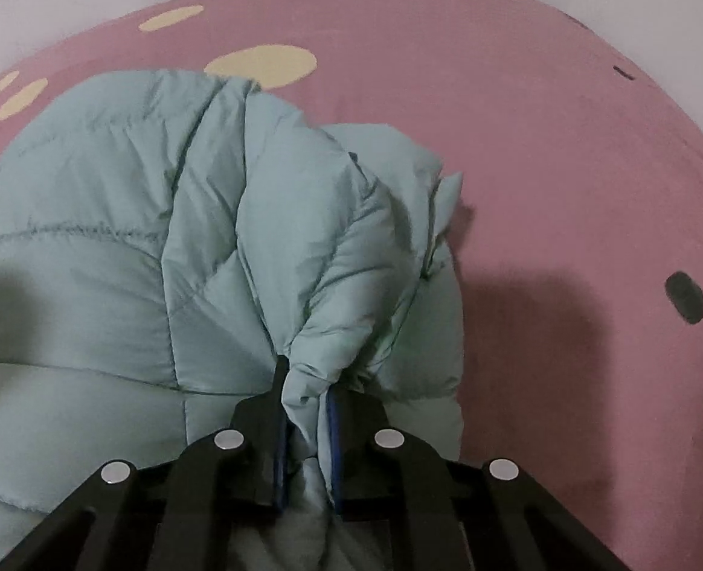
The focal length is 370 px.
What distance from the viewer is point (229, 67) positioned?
0.284m

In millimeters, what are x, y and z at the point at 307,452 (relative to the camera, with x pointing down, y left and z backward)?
(46, 11, -95)

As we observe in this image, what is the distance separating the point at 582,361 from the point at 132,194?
22.0 centimetres

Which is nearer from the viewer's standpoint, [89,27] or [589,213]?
[589,213]

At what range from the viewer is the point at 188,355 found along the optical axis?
136 mm

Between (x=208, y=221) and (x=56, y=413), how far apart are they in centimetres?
10.6

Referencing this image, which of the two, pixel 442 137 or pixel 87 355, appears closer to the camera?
pixel 87 355

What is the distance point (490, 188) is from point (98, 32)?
0.693 m

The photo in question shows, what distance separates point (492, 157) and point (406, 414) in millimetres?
171

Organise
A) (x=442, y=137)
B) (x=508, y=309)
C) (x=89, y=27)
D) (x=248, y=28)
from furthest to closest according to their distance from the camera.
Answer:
1. (x=89, y=27)
2. (x=248, y=28)
3. (x=442, y=137)
4. (x=508, y=309)

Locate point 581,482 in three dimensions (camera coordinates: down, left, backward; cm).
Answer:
(7.8, -9.5, -11.2)

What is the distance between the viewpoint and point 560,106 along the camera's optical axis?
257mm

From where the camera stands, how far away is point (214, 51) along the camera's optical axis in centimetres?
30.8

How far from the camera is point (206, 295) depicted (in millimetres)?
142

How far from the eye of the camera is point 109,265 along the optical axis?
138mm

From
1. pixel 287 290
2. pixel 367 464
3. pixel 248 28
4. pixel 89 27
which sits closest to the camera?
pixel 367 464

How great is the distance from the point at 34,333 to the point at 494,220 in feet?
0.774

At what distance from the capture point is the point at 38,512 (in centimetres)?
8.1

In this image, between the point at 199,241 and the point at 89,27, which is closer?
the point at 199,241

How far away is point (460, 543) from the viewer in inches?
1.98

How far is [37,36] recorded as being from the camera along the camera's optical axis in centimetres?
42.7

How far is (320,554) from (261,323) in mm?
86

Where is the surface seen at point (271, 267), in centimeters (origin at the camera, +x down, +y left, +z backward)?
(-0.6, 2.8, -12.8)
